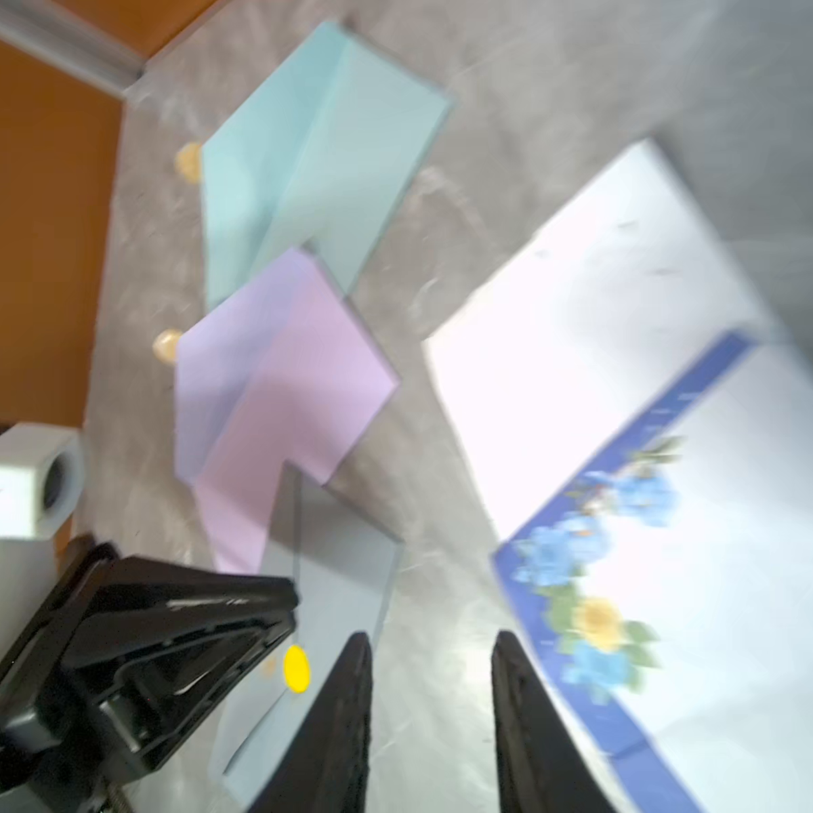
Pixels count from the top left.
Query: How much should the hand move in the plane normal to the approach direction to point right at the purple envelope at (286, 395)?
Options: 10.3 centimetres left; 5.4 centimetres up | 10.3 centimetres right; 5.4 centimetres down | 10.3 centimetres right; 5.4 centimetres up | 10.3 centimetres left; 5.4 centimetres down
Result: 10.3 centimetres left; 5.4 centimetres down
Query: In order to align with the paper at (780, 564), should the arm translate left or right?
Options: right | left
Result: right
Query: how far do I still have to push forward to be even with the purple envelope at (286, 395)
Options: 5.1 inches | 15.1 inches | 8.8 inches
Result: 8.8 inches
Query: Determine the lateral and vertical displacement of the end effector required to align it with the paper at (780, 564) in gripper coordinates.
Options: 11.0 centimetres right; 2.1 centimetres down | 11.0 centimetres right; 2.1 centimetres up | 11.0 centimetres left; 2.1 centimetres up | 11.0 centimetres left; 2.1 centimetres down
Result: 11.0 centimetres right; 2.1 centimetres down
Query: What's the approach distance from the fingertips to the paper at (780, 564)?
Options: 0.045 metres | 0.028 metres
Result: 0.045 metres
